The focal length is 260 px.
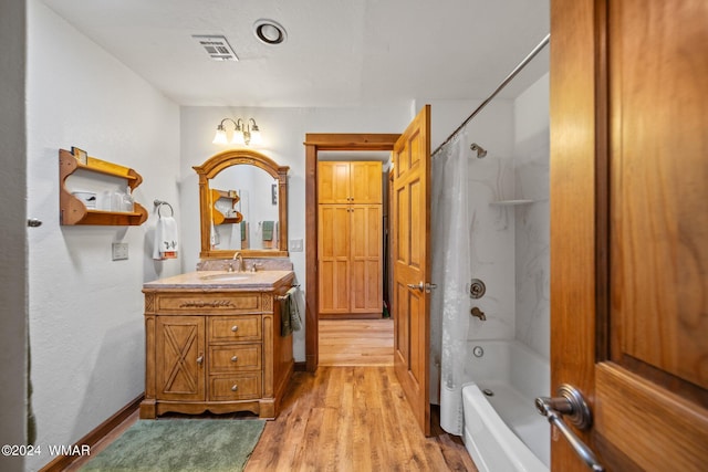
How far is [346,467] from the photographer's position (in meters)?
1.41

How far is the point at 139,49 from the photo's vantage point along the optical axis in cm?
167

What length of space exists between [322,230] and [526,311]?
2.60 meters

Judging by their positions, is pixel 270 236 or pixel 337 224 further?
pixel 337 224

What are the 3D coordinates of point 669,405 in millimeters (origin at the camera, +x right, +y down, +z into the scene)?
(412, 221, 341)

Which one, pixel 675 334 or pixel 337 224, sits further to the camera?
pixel 337 224

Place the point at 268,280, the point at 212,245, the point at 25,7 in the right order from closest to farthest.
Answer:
the point at 25,7 < the point at 268,280 < the point at 212,245

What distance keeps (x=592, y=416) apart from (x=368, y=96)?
7.64 feet

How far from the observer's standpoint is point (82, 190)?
5.06ft

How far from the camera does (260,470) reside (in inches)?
54.8

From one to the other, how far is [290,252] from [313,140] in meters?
1.05

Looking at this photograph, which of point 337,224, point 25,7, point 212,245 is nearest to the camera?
point 25,7

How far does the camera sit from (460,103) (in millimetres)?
2201

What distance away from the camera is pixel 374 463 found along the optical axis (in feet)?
4.70

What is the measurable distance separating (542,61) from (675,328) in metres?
1.98

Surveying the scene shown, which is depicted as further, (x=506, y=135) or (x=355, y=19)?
(x=506, y=135)

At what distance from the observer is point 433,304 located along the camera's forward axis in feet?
6.23

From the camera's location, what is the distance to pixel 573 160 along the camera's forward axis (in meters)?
0.50

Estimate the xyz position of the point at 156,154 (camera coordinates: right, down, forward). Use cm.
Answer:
(-162, -67, 214)

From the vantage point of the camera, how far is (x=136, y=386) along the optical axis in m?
1.93

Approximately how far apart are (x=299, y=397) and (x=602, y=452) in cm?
199

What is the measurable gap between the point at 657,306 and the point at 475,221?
1.80 m

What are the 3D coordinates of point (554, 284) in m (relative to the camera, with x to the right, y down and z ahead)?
(0.44, 0.11, 0.57)
